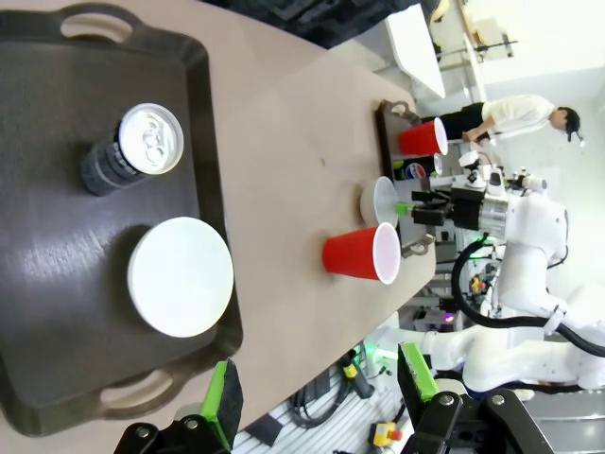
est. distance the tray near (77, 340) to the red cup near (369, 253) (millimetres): 418
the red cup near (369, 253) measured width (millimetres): 79
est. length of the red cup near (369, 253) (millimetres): 129
